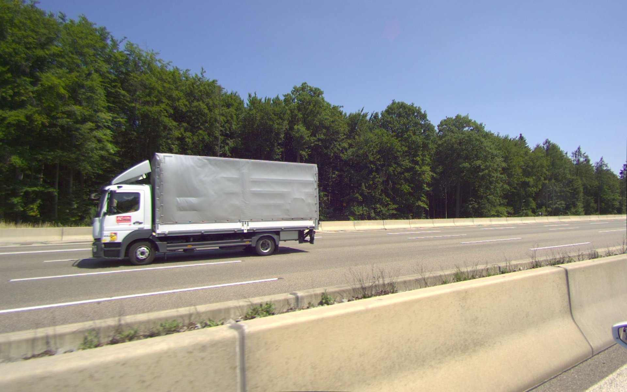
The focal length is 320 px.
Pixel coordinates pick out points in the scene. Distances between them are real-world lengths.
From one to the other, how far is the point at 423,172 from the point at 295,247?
58.8 metres

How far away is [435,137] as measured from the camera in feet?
212

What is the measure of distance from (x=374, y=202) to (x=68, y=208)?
1887 inches

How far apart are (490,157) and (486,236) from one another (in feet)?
167

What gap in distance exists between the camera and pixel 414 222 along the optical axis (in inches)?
1305

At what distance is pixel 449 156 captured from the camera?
71.6 metres

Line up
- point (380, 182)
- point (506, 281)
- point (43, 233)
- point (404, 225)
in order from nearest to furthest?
point (506, 281) < point (43, 233) < point (404, 225) < point (380, 182)

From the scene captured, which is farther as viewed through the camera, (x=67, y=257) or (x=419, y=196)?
(x=419, y=196)

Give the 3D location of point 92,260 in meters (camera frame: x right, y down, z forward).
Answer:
(-7.32, 1.96, 10.53)

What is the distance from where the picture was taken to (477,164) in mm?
65647

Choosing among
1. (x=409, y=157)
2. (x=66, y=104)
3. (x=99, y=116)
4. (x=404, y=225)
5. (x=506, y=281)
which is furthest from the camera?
(x=409, y=157)

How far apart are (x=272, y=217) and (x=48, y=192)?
147 feet

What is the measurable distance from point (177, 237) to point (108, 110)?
42.2 m

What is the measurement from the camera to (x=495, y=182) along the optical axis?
6675cm

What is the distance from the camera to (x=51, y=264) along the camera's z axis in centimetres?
1005

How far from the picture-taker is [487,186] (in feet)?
231

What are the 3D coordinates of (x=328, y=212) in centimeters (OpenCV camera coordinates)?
(54, 57, 1388)

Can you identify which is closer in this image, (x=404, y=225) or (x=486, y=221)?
(x=404, y=225)

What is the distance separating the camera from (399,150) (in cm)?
6206

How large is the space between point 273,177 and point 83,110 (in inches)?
1429

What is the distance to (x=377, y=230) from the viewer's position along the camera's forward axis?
2490 centimetres

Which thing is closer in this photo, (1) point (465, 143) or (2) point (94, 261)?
(2) point (94, 261)

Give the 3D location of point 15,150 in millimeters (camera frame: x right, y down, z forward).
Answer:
(-32775, -5014, 35125)
